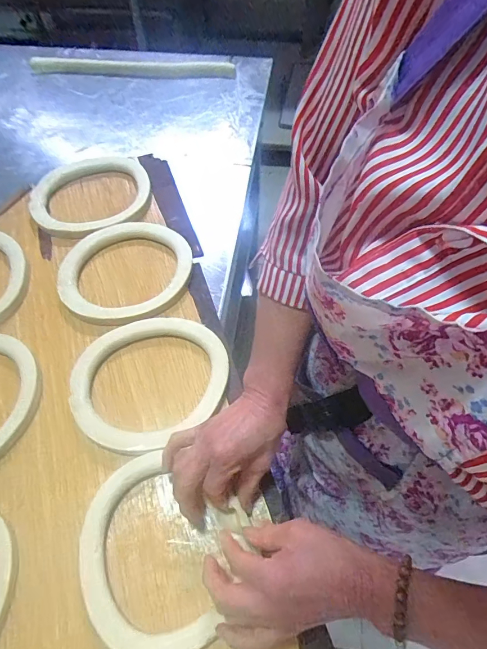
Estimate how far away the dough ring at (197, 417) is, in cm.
48.3
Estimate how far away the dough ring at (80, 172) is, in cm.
67.1
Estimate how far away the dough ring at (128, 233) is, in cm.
57.9
